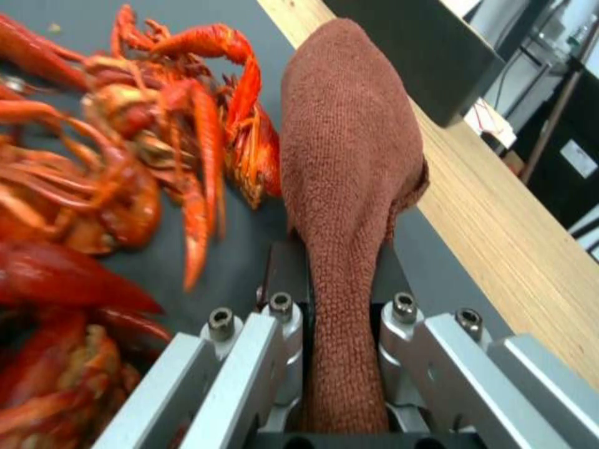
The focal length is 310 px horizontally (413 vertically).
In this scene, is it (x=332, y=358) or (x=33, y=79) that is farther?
(x=33, y=79)

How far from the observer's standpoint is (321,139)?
4.59 inches

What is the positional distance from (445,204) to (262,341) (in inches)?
9.61

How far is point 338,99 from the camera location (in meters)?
0.125

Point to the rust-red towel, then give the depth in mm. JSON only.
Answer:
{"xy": [346, 162], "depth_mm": 113}

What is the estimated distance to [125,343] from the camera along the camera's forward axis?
10.6 cm

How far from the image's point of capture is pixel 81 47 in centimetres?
16.5

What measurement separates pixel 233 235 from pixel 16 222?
0.078 m

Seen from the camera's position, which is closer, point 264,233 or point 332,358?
point 332,358

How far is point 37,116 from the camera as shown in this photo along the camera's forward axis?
124mm

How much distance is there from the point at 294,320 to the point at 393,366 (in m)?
0.030

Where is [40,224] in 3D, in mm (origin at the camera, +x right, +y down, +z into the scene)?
(-89, 0, 102)

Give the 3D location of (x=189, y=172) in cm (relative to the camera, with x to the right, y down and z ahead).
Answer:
(-5.3, -1.9, 14.4)

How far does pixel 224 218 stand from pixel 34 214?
2.83 inches

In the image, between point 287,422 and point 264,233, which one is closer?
point 287,422

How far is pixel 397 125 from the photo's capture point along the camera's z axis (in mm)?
134

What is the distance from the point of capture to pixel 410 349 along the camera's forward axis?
0.267 ft

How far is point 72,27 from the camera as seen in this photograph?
16.9cm
